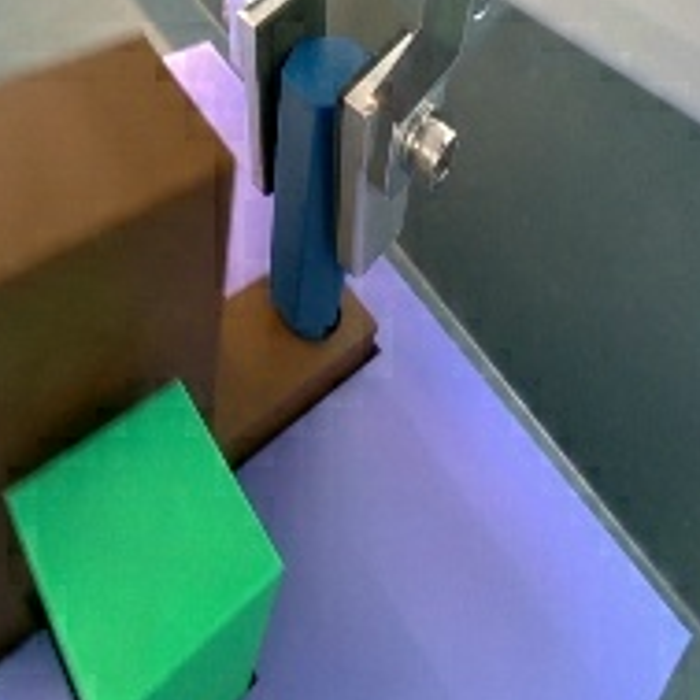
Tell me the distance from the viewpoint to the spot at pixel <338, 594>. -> Roughly 144 millimetres from the viewpoint.
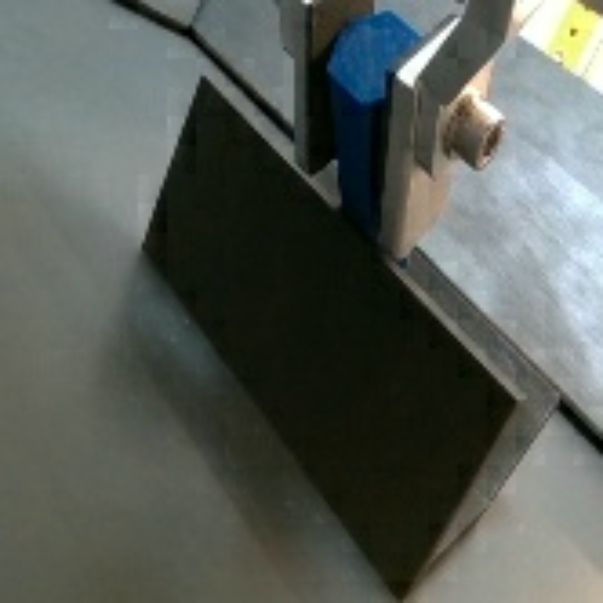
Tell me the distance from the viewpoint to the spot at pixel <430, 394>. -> Roughly 134 millimetres from the viewpoint.
